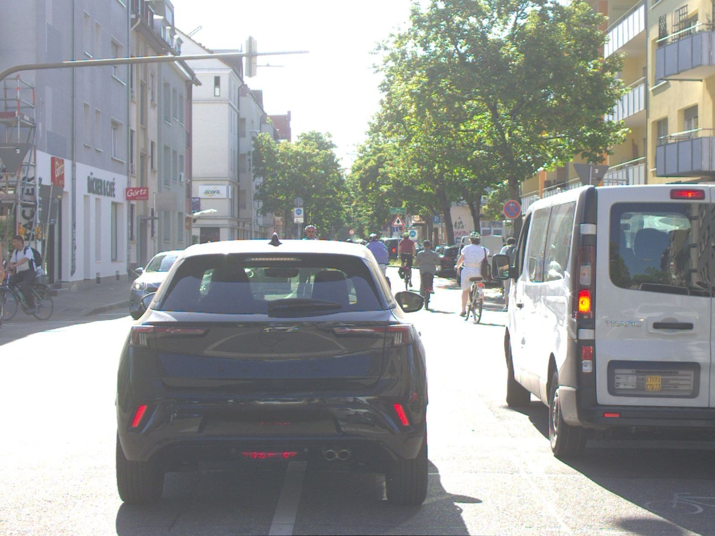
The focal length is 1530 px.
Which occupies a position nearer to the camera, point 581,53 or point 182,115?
point 581,53

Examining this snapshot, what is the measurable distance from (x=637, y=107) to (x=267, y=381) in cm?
5081

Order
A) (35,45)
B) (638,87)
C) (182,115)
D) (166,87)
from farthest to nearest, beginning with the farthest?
(182,115), (166,87), (638,87), (35,45)

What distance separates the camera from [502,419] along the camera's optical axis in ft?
44.5

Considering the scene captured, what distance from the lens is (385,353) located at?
27.1 feet

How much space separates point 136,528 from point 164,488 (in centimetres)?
30

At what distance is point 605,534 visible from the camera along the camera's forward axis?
822 cm

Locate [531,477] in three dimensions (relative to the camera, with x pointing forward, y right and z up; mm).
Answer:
(10206, 1160, -1386)

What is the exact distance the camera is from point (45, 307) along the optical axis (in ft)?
108

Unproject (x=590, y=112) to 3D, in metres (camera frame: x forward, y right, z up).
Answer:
(47.00, 7.16, 4.75)

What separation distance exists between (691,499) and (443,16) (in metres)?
40.1

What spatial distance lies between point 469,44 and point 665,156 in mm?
8681

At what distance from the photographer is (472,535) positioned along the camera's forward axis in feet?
26.5

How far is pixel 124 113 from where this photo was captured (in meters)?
52.2

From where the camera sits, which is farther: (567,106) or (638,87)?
(638,87)

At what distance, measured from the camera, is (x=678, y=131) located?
169ft

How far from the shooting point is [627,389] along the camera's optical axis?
32.4 ft

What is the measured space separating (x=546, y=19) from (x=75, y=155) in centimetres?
1482

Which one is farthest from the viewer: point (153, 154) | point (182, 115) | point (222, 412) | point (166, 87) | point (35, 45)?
point (182, 115)

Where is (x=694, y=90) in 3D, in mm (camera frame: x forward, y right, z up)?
(47457, 10456, 5451)

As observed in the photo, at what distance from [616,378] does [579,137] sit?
44475mm

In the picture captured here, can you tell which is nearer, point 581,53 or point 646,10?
point 581,53

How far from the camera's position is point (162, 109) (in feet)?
205
